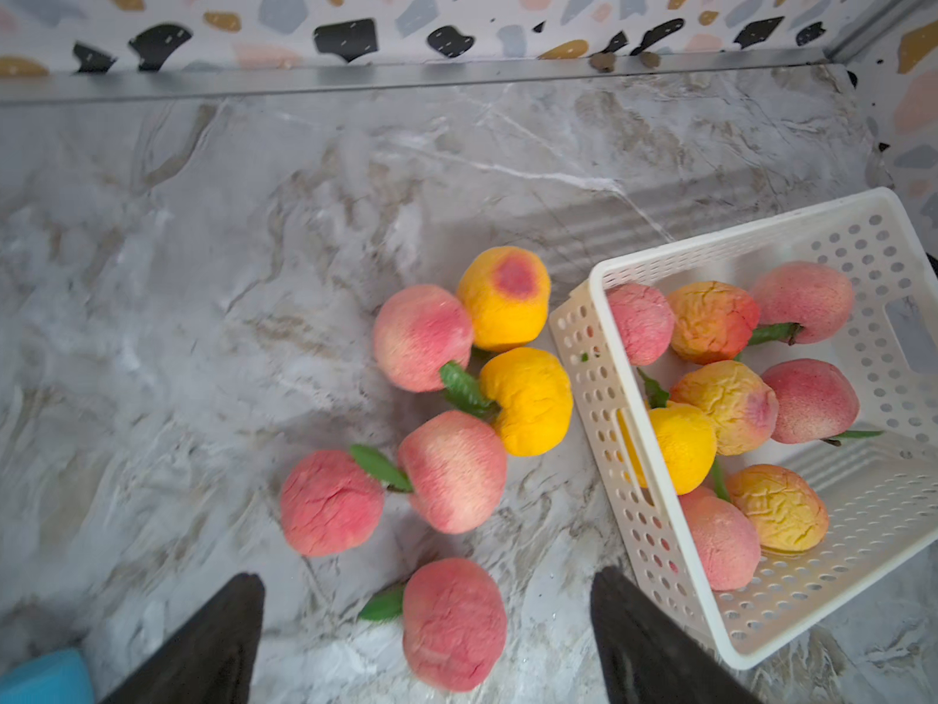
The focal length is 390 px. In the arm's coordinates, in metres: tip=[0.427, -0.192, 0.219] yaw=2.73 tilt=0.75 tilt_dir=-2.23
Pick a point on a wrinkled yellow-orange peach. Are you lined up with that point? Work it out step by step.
Wrinkled yellow-orange peach: at (725, 389)
Where the gripper would land if lowered vertically: (373, 521)
Gap right in the picture ≈ 0.262 m
Gap up in the picture ≈ 0.082 m
Picture right, in the arm's axes = (cos(yaw), sin(yaw)) = (cos(2.73), sin(2.73)) = (-0.916, 0.400)
Picture up, in the arm's axes = (-sin(yaw), cos(yaw)) = (-0.400, -0.916)
Move = gap right · picture right + gap up · picture up = 0.262 · (-0.916, 0.400) + 0.082 · (-0.400, -0.916) = (-0.273, 0.030) m
Goal = tip + move = (0.427, -0.192) + (-0.273, 0.030) = (0.154, -0.162) m
Distance to move = √((-0.273)² + 0.030²) = 0.275 m
Lined up (within 0.02 m)? 0.275 ≥ 0.02, so no
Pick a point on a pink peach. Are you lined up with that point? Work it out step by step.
Pink peach: at (424, 328)
Where the gripper would land if lowered vertically: (373, 521)
Gap right in the picture ≈ 0.027 m
Gap up in the picture ≈ 0.107 m
Picture right, in the arm's axes = (cos(yaw), sin(yaw)) = (cos(2.73), sin(2.73)) = (-0.916, 0.400)
Picture up, in the arm's axes = (-sin(yaw), cos(yaw)) = (-0.400, -0.916)
Move = gap right · picture right + gap up · picture up = 0.027 · (-0.916, 0.400) + 0.107 · (-0.400, -0.916) = (-0.068, -0.087) m
Goal = tip + move = (0.427, -0.192) + (-0.068, -0.087) = (0.359, -0.279) m
Distance to move = √((-0.068)² + (-0.087)²) = 0.110 m
Lined up (within 0.02 m)? 0.110 ≥ 0.02, so no
